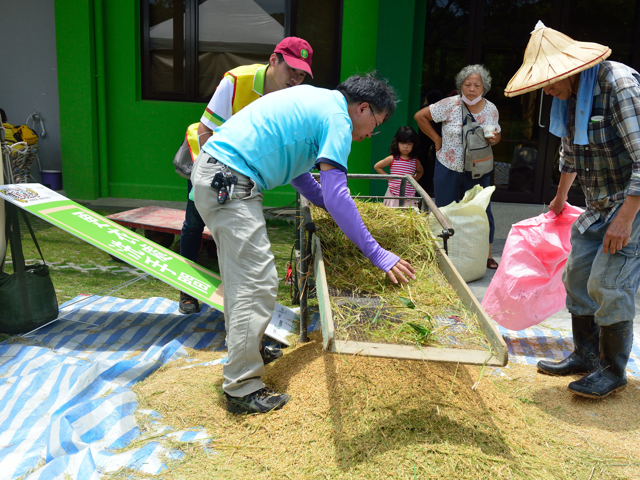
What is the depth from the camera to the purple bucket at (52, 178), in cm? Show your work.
Edge pixels: (40, 180), (62, 180)
Real span across the line of sight: about 30.7 cm
Apparent span = 62 - 40 = 22 px
Focal length: about 560 px
Depth = focal length * real span / apparent span = 560 * 30.7 / 22 = 781.5 cm
